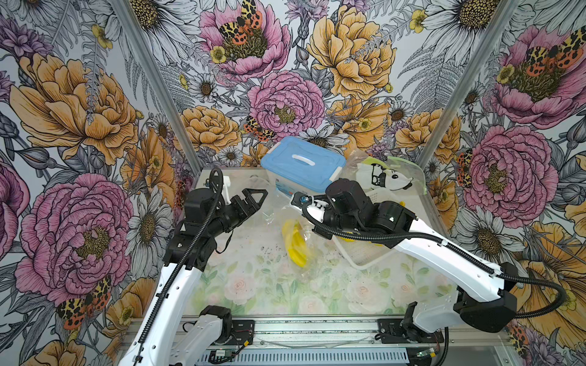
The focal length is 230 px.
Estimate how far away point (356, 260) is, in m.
0.92
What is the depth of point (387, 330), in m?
0.75
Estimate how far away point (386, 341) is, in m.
0.74
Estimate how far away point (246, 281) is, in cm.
86.3
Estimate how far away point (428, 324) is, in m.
0.60
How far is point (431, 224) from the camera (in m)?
1.03
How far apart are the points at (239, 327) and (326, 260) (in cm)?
38.3
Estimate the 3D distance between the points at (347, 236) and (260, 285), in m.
0.59
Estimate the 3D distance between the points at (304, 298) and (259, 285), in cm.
17.1
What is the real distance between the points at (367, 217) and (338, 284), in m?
0.48
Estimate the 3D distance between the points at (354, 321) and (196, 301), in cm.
55.6
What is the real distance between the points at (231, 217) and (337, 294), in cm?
50.5
